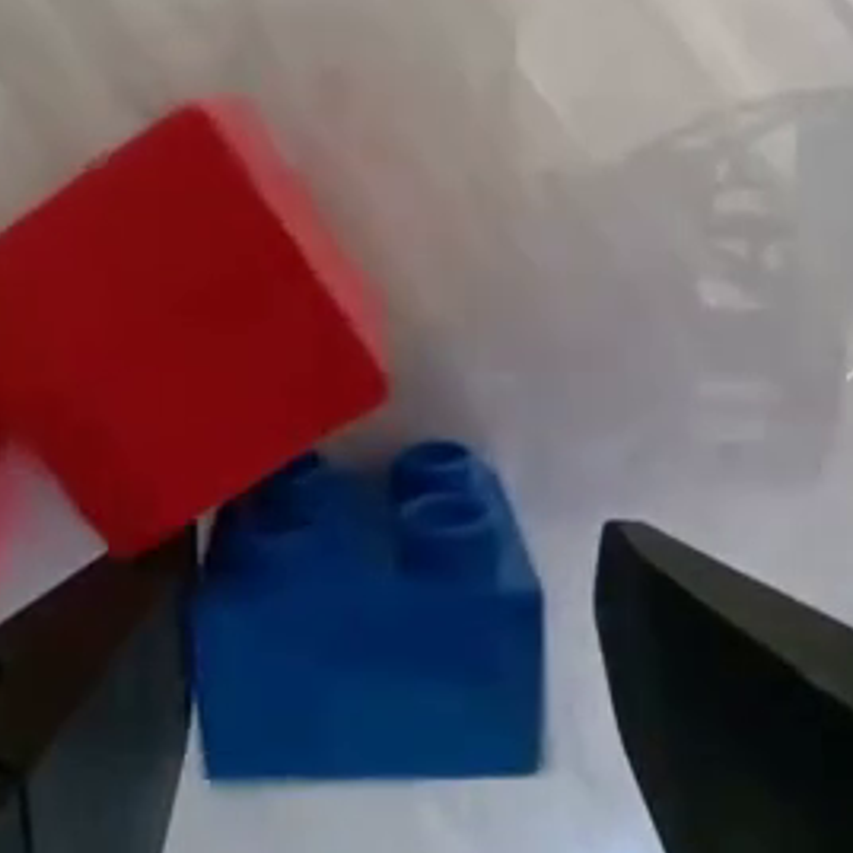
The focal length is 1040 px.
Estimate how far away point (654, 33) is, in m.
0.109
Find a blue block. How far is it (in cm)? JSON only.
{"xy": [370, 603], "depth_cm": 9.3}
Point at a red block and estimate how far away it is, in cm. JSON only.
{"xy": [160, 323], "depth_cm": 8.8}
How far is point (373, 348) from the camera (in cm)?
9.1
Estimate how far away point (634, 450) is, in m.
0.122
